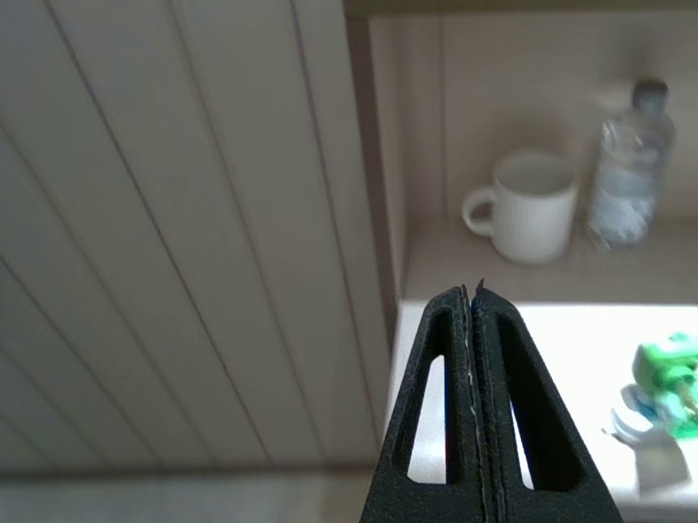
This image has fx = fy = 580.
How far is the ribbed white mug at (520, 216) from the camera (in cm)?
62.6
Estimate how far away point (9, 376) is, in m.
1.075
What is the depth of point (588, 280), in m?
0.637
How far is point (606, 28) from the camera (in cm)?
54.1
